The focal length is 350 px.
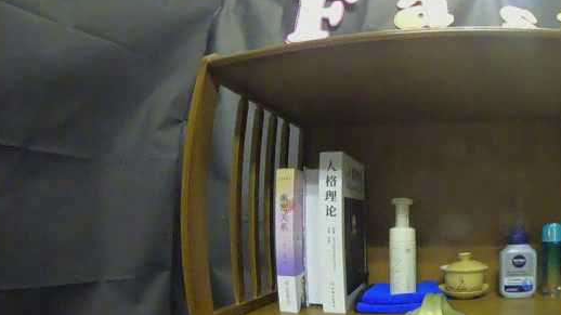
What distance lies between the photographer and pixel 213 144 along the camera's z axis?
1.093 meters

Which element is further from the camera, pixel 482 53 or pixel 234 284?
pixel 234 284

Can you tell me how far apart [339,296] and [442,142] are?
381 mm

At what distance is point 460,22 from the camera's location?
3.691 feet

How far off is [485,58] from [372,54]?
13.5cm

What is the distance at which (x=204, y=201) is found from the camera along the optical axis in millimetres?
424

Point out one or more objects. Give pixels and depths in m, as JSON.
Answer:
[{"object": "folded blue cloth", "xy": [388, 302], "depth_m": 0.443}, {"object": "white pump bottle", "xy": [401, 246], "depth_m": 0.513}, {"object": "countertop stand books", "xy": [321, 233], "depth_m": 0.500}, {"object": "saucer", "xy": [465, 294], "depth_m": 0.454}]

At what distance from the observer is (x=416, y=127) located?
0.652 metres

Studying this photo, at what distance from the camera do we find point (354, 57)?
1.336 ft

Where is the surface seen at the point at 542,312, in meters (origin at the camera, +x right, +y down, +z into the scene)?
(0.327, 0.236, 0.327)

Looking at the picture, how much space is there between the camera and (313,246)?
0.518 meters

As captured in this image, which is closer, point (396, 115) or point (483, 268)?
point (483, 268)

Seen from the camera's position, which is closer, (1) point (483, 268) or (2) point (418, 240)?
(1) point (483, 268)

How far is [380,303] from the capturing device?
0.446 metres

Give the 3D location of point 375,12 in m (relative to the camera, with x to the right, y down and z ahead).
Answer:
(0.303, -0.645, 1.232)

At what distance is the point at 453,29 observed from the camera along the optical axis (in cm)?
32.0

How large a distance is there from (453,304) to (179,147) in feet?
3.030

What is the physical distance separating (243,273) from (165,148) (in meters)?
0.679
